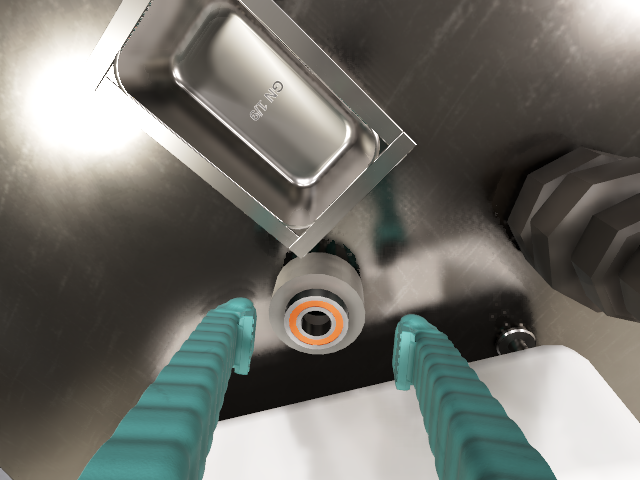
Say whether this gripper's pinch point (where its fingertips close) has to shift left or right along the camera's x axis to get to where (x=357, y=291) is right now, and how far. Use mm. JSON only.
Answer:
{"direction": "right", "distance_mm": 27}

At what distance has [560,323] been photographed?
37.3cm

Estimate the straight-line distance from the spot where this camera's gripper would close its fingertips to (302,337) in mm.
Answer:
44

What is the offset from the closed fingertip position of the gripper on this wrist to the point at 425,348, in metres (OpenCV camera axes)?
(0.057, -0.010, -0.061)

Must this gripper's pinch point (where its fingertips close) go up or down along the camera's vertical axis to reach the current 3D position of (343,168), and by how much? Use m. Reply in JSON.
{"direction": "up", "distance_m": 0.124}

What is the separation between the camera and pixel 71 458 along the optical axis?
47.9 cm

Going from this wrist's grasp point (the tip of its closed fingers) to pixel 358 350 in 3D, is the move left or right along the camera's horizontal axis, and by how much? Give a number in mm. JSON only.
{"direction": "right", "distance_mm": 34}

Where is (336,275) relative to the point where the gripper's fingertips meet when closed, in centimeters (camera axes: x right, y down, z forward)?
(1.0, -4.5, 2.8)

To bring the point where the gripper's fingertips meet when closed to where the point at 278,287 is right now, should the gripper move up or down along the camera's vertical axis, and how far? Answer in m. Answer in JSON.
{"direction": "up", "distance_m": 0.034}

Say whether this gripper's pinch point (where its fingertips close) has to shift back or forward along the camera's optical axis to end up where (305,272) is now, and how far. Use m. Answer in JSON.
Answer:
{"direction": "forward", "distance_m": 0.029}

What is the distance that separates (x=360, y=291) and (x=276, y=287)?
0.070 metres

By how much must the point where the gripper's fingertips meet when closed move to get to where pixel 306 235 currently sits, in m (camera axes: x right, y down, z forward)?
(-0.012, -0.076, -0.018)

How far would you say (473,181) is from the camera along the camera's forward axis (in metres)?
0.322

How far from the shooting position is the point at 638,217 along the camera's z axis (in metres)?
0.223

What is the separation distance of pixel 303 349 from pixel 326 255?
83mm

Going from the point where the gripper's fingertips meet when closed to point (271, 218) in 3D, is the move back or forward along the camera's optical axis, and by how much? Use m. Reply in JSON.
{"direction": "back", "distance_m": 0.022}

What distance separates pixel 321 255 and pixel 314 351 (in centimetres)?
8.3

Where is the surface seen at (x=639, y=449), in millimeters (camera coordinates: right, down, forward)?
(186, 122, 237)

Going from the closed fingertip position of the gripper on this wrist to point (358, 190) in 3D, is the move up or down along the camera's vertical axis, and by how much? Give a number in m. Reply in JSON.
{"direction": "up", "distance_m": 0.105}

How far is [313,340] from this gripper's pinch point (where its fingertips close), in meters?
0.042
